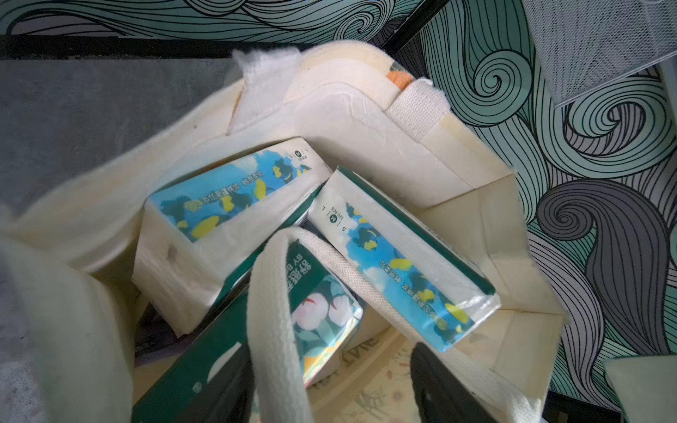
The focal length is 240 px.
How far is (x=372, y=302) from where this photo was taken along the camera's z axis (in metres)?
0.167

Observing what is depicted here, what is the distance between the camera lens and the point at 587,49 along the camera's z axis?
0.386 metres

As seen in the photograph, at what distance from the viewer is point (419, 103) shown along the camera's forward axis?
0.198 meters

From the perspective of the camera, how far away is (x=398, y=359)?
24.9 cm

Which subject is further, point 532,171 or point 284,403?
point 532,171

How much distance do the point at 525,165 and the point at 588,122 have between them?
0.120m

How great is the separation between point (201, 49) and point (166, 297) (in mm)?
387

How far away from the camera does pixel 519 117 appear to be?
52.6 cm

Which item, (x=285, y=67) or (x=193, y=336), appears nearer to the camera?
(x=285, y=67)

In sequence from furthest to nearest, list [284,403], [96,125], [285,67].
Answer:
[96,125] → [285,67] → [284,403]

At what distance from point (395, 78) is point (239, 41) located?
360 mm

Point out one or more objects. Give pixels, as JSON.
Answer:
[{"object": "cream handle strap", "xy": [271, 329]}]

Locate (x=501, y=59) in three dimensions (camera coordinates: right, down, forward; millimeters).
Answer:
(362, -317, 511)

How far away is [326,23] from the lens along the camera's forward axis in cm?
47.9

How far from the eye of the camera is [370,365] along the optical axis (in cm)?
24.9

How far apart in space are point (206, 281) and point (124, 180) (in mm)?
61

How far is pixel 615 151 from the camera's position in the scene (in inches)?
17.59

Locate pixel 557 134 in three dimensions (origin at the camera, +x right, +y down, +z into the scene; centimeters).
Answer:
(46.7, -16.0, 49.4)
